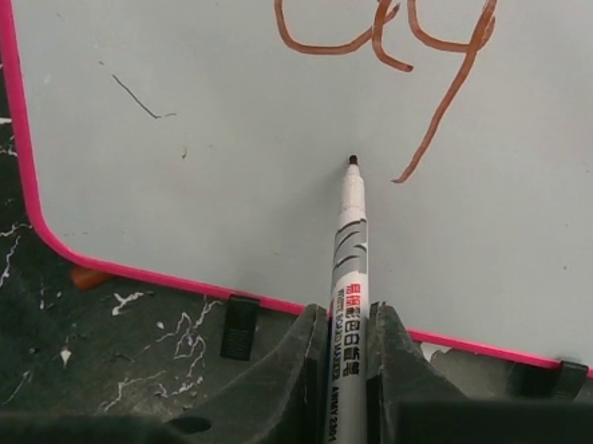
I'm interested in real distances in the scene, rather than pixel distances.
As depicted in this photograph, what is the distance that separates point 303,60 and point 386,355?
0.379 feet

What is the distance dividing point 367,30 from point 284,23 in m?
0.03

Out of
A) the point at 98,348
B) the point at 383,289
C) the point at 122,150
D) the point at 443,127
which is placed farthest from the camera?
the point at 98,348

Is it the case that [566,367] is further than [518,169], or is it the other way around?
[566,367]

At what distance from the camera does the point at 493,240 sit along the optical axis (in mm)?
218

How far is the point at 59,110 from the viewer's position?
0.22m

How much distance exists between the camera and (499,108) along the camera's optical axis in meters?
0.19

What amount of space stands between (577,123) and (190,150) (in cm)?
13.5

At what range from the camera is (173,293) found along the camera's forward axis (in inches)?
11.15

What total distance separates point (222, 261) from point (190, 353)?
0.06m

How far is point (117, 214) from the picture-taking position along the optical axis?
0.792 feet

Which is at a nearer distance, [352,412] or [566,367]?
[352,412]

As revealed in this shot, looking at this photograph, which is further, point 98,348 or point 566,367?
point 98,348

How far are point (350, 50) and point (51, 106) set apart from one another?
0.11 metres

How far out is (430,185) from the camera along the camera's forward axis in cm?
20.8

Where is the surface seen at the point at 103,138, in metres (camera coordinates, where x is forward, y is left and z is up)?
(0.221, 0.068, 0.030)

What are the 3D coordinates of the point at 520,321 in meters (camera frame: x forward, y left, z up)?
(0.241, -0.098, -0.043)

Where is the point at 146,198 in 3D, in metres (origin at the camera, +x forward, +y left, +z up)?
(0.234, 0.056, 0.009)

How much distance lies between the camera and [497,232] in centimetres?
21.5

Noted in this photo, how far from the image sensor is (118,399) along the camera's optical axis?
0.27 metres

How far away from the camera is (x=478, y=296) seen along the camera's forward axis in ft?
0.78

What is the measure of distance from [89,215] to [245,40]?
102mm

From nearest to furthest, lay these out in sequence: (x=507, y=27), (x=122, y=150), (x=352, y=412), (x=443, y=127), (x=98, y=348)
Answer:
(x=352, y=412)
(x=507, y=27)
(x=443, y=127)
(x=122, y=150)
(x=98, y=348)
